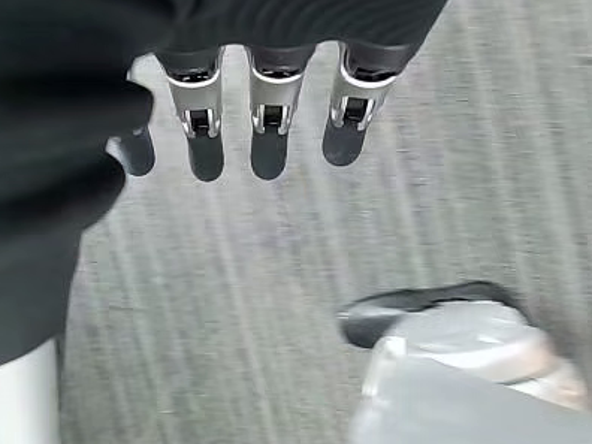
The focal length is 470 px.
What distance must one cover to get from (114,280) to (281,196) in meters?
0.27

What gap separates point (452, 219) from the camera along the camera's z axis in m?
0.62

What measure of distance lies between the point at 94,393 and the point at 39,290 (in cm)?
72.0

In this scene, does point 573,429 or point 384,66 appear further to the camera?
point 573,429

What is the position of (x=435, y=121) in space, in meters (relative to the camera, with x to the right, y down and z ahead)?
(0.166, -0.121, 0.604)

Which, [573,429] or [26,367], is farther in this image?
[573,429]

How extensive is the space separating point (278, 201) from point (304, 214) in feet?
0.12

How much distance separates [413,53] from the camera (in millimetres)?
131

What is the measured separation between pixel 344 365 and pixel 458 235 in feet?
0.71

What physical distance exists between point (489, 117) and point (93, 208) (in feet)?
1.98

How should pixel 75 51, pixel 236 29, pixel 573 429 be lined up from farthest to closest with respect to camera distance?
pixel 573 429
pixel 236 29
pixel 75 51

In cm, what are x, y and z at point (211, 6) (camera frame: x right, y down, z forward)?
(-1.4, -3.5, 7.7)

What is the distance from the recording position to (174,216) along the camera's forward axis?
24.63 inches

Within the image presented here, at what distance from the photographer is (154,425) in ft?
2.22

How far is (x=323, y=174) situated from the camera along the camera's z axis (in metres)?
0.62

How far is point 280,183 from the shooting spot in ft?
2.02

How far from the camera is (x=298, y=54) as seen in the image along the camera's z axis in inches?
5.31

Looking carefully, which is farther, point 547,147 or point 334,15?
point 547,147

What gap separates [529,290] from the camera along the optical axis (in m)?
0.62

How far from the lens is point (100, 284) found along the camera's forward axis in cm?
65.0

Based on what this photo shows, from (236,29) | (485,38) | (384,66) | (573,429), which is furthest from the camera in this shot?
(485,38)

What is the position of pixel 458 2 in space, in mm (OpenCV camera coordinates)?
(185, -255, 588)

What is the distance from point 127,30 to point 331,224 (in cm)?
56.5
